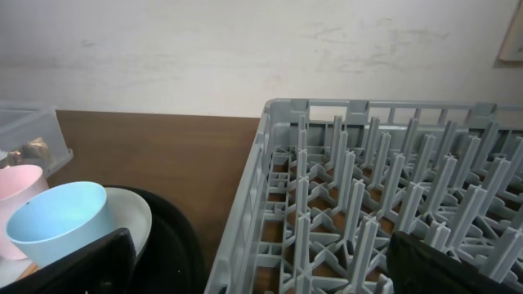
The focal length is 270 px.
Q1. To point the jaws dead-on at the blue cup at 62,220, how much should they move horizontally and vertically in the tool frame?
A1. In gripper coordinates, pointing the fingers straight at the blue cup at 62,220 calls for a shift of 20.1 cm left and 10.8 cm down.

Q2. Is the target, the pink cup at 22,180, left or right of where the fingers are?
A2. The pink cup at 22,180 lies to the gripper's left.

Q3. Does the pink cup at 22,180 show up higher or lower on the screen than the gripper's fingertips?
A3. The pink cup at 22,180 is higher in the shot.

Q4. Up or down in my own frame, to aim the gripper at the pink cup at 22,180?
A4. For pointing at the pink cup at 22,180, the required vertical shift in the tool frame is down.

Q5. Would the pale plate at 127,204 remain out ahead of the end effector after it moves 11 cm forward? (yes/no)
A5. yes

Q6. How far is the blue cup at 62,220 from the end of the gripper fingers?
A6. Measured from the fingertips, the blue cup at 62,220 is 26.7 cm away.

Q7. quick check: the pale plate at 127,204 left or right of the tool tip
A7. The pale plate at 127,204 is positioned to the gripper's left.

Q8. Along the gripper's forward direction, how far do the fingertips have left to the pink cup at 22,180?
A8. The forward distance from the fingertips along the tool axis to the pink cup at 22,180 is 17.0 cm.

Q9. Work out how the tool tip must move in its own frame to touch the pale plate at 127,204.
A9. The fingertips will meet the pale plate at 127,204 after a gripper-frame move of 17.9 cm left, 14.9 cm down and 22.0 cm forward.

